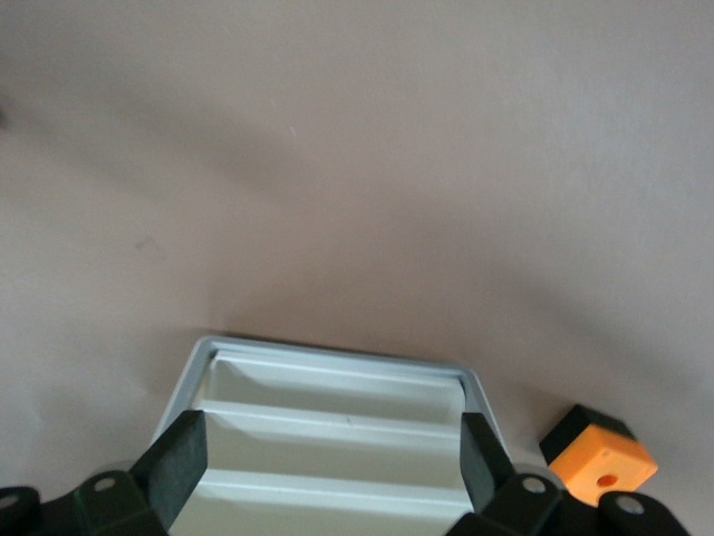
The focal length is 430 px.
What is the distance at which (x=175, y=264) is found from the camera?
404 mm

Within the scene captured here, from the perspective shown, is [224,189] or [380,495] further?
[224,189]

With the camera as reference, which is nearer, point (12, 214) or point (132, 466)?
point (132, 466)

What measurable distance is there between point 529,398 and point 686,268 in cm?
20.3

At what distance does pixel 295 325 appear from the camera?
0.44m

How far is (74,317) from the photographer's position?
43.2cm

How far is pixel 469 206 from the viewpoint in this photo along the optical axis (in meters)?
0.38

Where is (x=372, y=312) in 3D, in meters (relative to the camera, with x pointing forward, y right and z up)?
(0.430, 0.011, -0.039)

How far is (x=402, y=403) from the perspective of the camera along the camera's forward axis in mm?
459

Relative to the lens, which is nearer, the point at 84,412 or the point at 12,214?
the point at 12,214

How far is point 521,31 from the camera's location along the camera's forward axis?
0.32 m

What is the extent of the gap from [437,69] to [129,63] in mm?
233

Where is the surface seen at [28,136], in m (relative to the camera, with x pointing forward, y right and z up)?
(0.350, -0.271, 0.111)

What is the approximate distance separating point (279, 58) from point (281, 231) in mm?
141

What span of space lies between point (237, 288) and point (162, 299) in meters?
0.08

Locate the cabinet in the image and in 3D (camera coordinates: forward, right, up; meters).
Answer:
(336,434), at (0.378, -0.021, -0.142)

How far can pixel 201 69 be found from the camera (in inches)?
12.87

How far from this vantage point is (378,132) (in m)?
0.35
